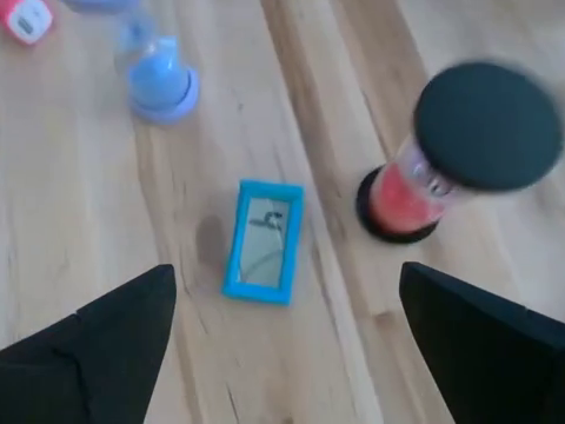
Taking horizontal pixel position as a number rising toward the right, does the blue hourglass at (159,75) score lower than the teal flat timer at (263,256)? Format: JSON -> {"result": "yes"}
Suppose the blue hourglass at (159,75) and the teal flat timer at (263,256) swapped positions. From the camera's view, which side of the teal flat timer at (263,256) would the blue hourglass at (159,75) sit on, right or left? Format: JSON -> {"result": "right"}
